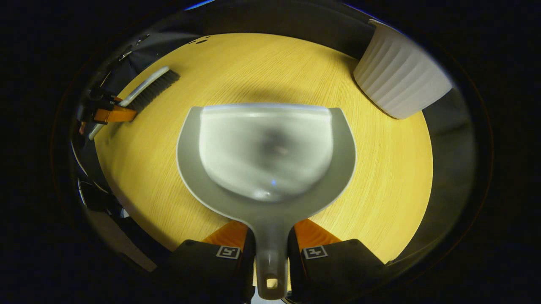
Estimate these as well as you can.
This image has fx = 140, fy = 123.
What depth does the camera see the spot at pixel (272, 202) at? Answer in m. about 0.149 m
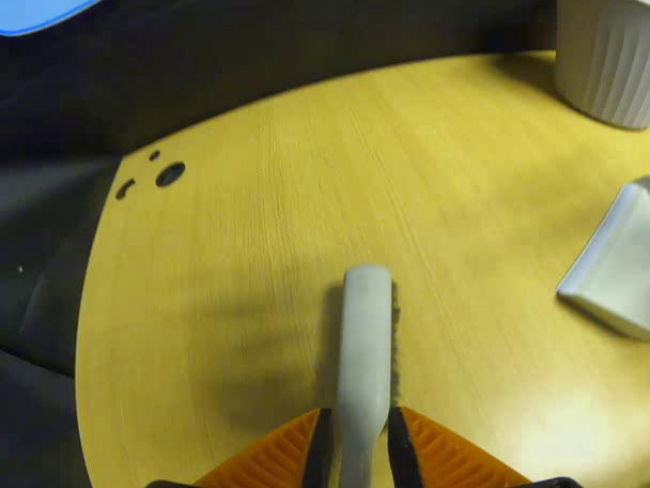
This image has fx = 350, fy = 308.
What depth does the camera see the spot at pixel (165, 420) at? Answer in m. about 0.257 m
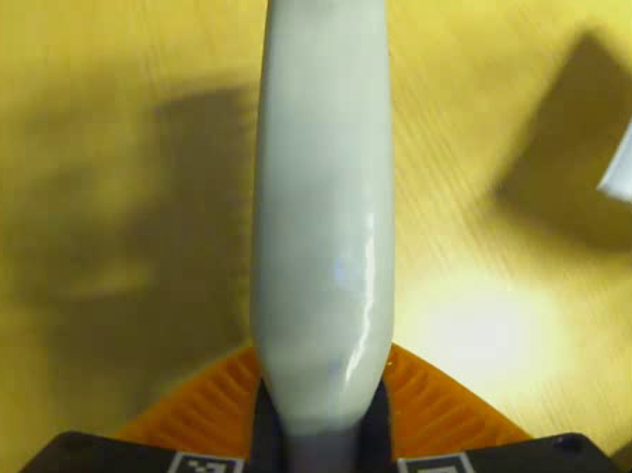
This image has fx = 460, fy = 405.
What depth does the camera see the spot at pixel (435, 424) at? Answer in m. about 0.098 m
